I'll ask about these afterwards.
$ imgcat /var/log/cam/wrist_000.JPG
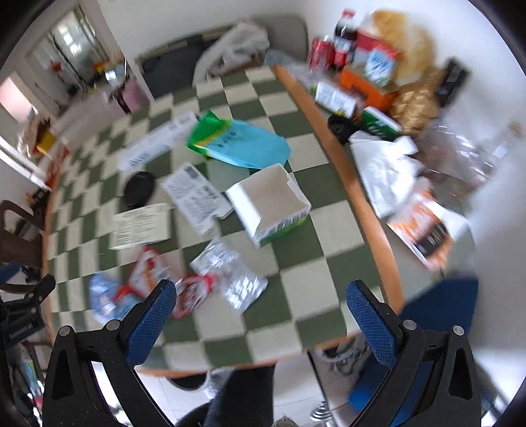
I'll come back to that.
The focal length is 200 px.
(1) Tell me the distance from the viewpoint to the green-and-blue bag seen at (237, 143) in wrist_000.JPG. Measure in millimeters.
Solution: 331 mm
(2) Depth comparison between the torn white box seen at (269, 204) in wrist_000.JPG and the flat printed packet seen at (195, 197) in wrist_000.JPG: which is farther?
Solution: the flat printed packet
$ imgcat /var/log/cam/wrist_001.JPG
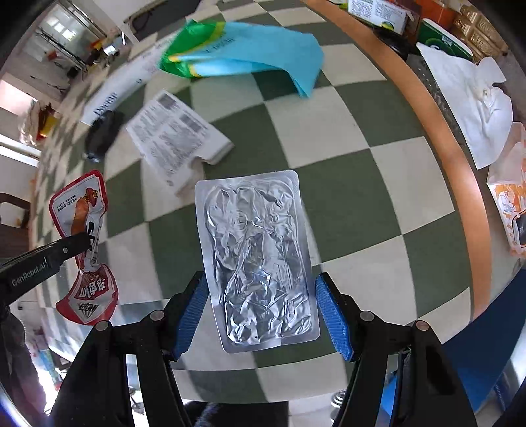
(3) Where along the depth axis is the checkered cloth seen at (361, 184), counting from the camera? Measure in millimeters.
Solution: 142 mm
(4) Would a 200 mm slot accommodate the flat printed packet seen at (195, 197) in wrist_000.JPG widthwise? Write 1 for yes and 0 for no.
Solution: 1
